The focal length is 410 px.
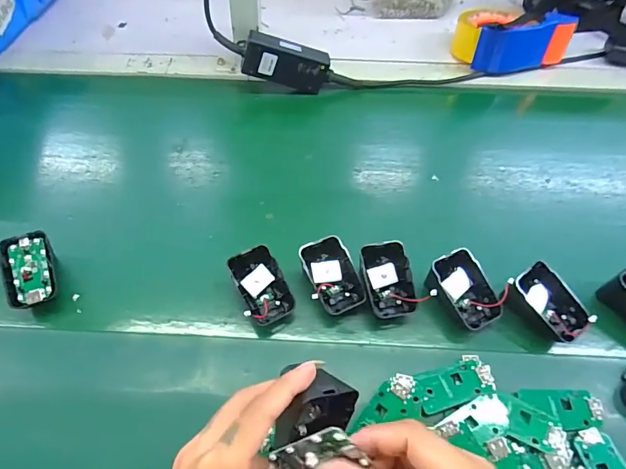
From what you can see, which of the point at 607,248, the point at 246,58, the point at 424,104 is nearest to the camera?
the point at 607,248

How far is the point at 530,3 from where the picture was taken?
2.465 ft

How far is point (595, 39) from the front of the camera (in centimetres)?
71.6

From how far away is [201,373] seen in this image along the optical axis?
1.134 ft

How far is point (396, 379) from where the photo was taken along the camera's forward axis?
34.3cm

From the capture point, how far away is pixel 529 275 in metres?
0.397

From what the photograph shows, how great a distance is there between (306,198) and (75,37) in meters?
0.487

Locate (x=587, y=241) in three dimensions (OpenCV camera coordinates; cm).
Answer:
(29.1, 0.7, 46.4)

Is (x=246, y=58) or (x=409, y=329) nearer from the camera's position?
(x=409, y=329)

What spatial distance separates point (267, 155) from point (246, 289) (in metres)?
0.262

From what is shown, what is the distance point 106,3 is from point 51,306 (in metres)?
0.632

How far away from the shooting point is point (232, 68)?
24.09 inches

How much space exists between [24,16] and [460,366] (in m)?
0.844

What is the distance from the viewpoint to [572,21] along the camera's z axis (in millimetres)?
612

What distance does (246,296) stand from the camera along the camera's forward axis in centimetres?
37.9

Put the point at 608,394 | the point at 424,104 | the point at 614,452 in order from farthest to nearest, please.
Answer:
the point at 424,104 → the point at 608,394 → the point at 614,452

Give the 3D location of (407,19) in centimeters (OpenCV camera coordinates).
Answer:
(16.3, -37.5, 73.4)

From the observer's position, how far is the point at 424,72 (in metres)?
0.641

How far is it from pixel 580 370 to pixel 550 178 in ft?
0.789

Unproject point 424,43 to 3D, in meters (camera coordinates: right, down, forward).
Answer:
(0.182, -0.317, 0.700)

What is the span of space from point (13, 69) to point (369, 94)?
546mm

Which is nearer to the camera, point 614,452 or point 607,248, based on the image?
point 614,452

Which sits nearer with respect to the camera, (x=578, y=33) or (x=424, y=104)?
(x=424, y=104)
